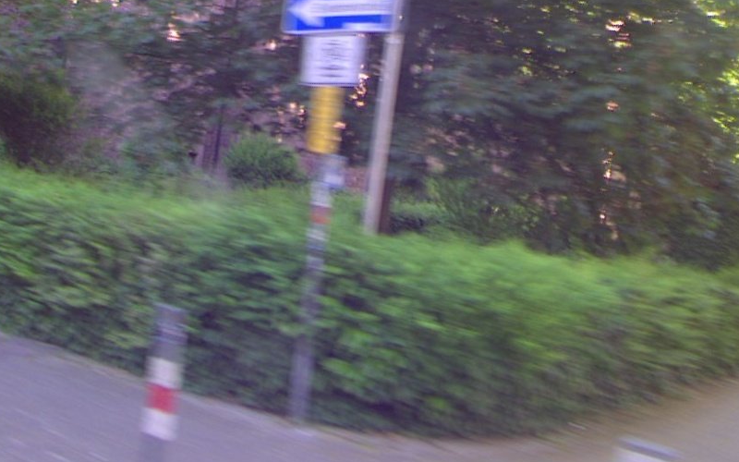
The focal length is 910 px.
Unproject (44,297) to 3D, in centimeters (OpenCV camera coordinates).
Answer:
(-247, 48, 682)

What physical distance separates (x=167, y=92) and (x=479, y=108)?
4022 millimetres

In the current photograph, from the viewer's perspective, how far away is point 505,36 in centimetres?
1034

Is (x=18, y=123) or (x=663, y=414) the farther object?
(x=18, y=123)

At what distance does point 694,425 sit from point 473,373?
317cm

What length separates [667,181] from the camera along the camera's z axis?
13.1m

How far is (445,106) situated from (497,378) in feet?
9.73

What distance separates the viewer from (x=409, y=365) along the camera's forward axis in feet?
18.4

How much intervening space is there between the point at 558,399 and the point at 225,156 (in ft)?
79.2

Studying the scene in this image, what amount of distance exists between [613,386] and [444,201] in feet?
45.8

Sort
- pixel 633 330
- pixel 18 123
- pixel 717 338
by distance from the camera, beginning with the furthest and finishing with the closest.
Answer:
pixel 18 123 → pixel 717 338 → pixel 633 330

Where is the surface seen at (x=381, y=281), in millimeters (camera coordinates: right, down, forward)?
(71, 303, 5733)

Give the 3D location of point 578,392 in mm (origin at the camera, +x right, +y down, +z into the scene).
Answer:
(1489, 1107, 6662)

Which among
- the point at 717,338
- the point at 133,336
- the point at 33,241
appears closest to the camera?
the point at 133,336

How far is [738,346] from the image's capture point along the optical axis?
1115cm

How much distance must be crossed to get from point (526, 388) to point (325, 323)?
1424 mm

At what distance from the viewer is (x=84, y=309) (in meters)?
6.61

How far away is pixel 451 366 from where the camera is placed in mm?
5671

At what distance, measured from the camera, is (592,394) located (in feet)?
24.1

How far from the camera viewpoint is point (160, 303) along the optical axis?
6.27 metres

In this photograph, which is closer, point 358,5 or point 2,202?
point 358,5

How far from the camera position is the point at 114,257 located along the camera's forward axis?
6604 millimetres

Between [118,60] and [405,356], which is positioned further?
[118,60]
